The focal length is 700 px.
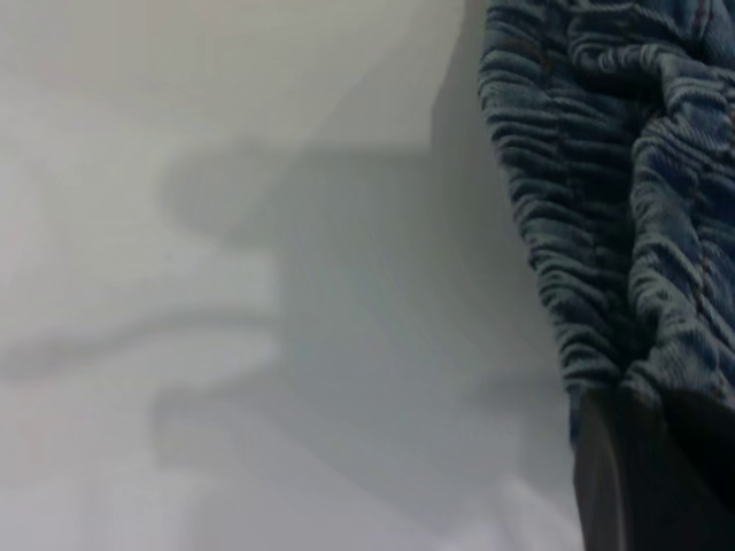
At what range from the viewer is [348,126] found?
0.209 m

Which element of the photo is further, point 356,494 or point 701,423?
point 356,494

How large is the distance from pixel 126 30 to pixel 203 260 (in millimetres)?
69

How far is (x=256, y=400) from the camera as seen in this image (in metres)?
0.201

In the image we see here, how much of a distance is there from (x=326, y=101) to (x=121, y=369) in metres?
0.097

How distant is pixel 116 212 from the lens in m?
0.198

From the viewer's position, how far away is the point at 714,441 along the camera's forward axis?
0.350 ft

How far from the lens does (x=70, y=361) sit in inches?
7.66

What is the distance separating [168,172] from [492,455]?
0.408 feet

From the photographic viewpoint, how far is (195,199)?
20.2 centimetres

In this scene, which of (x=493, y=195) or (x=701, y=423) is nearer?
(x=701, y=423)

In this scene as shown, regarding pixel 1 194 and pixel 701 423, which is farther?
pixel 1 194

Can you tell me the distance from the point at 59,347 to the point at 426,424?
10.5 centimetres

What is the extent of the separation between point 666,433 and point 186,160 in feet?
0.485

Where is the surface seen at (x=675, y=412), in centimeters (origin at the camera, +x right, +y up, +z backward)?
(4.9, -2.1, -11.7)

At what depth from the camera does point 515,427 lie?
20.9 cm

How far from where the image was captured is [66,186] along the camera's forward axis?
195mm

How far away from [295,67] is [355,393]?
0.098 meters

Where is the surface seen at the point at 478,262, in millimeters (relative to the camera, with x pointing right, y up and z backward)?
(31, 6, -211)

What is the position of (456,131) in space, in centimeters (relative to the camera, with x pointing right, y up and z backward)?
(2.5, 4.6, -21.3)

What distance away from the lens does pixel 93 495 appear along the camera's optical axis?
194 mm
